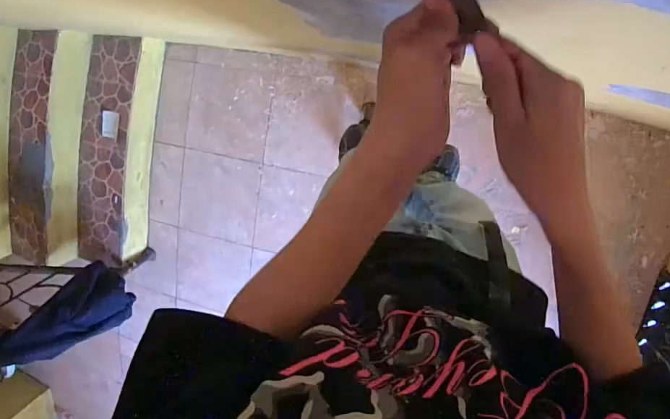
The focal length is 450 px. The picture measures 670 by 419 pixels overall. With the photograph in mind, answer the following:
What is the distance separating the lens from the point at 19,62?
157.4 centimetres

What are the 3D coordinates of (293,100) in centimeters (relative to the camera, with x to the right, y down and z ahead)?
(-18.1, -46.4, 185.8)

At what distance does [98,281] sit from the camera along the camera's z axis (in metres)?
1.555

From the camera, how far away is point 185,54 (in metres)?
1.882

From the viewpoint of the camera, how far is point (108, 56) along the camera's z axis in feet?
5.639

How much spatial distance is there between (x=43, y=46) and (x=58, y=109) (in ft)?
0.960

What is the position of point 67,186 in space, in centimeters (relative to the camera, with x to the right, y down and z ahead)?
(-128.1, -8.0, 184.7)

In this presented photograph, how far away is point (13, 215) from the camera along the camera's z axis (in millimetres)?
1758

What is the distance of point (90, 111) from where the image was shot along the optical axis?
1782 millimetres

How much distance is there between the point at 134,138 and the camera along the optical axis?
1864mm

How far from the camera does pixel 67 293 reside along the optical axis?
145.7 centimetres

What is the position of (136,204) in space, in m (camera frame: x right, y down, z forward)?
(-0.934, -0.007, 1.939)

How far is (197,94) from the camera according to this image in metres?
1.905

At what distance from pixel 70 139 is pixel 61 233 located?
18.90 inches
